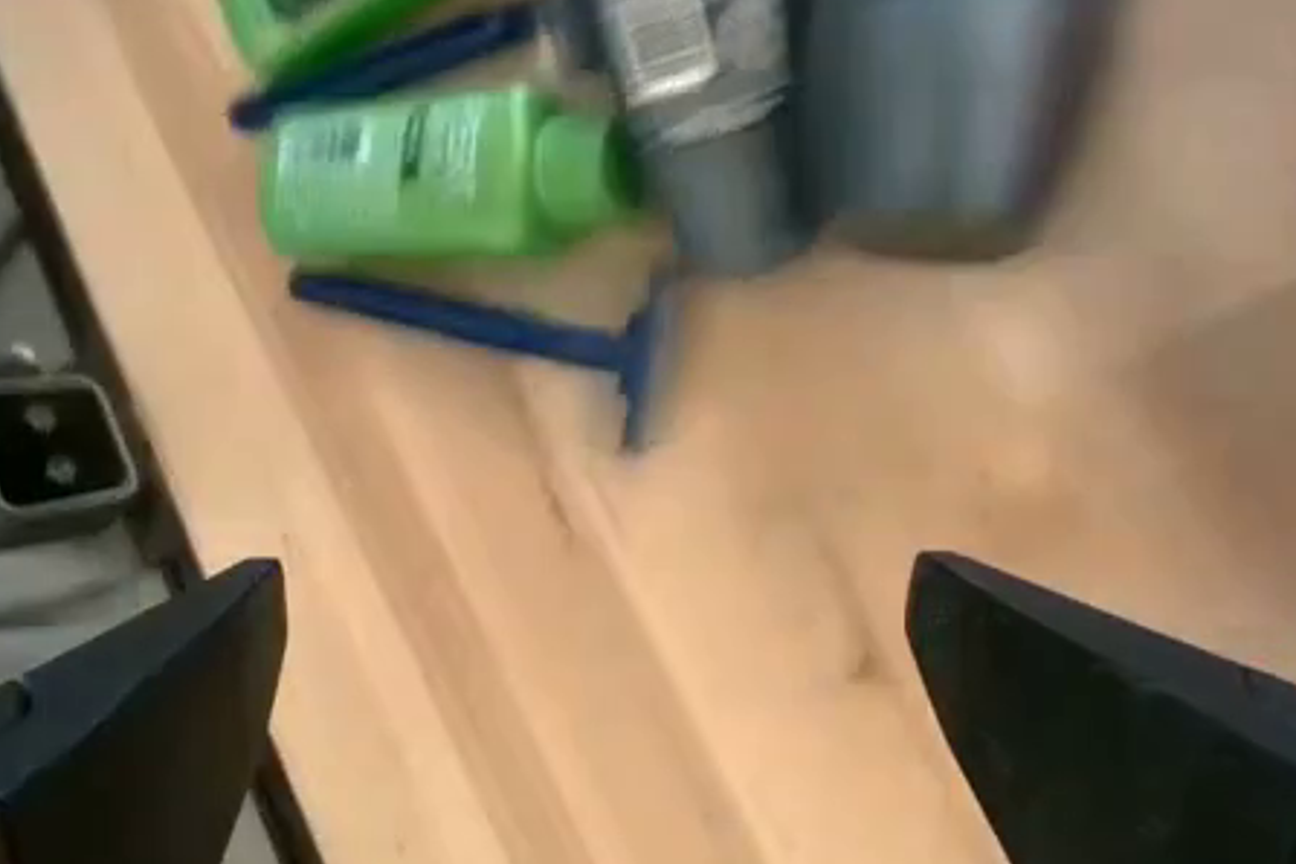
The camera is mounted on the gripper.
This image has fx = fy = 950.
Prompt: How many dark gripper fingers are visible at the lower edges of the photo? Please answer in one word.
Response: Two

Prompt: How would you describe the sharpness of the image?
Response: The image is noticeably blurry, particularly towards the upper right.

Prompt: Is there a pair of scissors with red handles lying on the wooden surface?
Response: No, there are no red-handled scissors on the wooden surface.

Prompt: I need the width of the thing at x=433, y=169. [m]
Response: 0.036 metres

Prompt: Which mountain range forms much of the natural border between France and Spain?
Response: The Pyrenees

